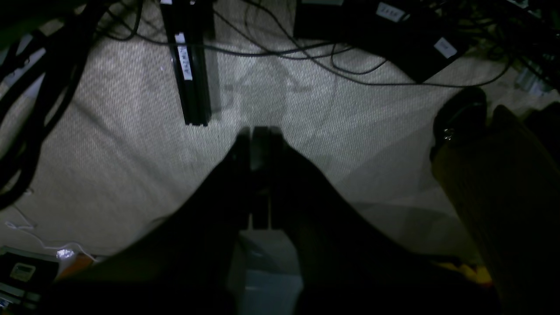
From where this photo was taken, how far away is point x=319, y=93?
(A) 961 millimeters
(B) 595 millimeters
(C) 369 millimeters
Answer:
(B) 595 millimeters
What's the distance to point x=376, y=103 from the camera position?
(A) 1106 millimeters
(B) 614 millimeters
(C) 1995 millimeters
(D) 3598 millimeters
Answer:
(B) 614 millimeters
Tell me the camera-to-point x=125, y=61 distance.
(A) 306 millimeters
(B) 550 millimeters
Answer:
(B) 550 millimeters
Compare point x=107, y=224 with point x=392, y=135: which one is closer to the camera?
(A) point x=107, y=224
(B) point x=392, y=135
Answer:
(B) point x=392, y=135
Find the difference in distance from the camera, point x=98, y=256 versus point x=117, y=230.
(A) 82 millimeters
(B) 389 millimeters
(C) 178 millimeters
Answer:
(C) 178 millimeters
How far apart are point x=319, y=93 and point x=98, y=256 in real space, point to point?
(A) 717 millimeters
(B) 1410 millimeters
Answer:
(B) 1410 millimeters
